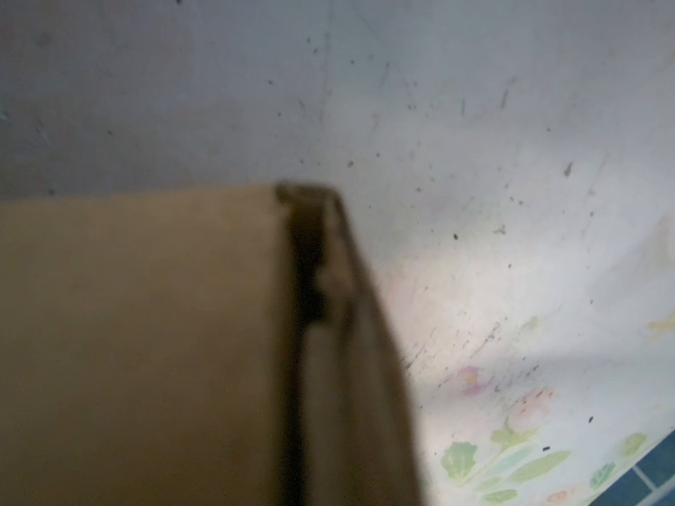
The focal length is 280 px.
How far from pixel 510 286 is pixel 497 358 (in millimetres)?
47

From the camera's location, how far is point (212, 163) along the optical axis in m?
0.09

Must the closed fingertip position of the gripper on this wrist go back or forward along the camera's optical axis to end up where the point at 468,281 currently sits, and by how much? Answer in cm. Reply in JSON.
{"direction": "forward", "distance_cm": 4.2}

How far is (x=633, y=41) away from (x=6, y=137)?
0.20 m

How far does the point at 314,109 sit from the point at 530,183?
0.09 m

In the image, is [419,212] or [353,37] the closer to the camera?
[353,37]

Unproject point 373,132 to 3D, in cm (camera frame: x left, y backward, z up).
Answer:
(-1.2, -9.9, 3.8)

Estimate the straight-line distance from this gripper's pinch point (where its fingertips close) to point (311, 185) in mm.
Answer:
78

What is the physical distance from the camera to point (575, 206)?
126 millimetres

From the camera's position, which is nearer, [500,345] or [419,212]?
[419,212]

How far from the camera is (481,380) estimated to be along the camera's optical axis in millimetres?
169

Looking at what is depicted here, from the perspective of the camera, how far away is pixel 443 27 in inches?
3.54

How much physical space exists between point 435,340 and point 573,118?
4.10 inches

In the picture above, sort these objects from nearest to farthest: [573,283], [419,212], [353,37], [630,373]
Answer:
[353,37] → [419,212] → [573,283] → [630,373]

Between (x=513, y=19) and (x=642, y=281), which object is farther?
(x=642, y=281)

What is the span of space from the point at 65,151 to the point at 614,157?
0.20 meters

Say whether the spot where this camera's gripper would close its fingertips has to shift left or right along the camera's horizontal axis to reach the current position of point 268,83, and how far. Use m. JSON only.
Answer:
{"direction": "left", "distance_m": 0.018}

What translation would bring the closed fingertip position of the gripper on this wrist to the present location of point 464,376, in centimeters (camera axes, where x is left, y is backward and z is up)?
(-7.6, -7.3, -1.3)

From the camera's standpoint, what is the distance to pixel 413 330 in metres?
0.14

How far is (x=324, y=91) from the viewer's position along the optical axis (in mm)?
91

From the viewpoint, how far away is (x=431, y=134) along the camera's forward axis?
0.10m

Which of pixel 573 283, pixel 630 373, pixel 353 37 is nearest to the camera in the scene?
pixel 353 37

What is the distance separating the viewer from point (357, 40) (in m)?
0.09

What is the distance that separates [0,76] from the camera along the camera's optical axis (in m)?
0.08

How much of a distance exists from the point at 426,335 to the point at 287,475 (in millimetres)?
90

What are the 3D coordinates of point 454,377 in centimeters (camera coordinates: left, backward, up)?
(-6.7, -16.4, -6.8)

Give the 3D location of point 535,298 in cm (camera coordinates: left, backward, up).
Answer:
(-10.1, -14.7, -2.2)
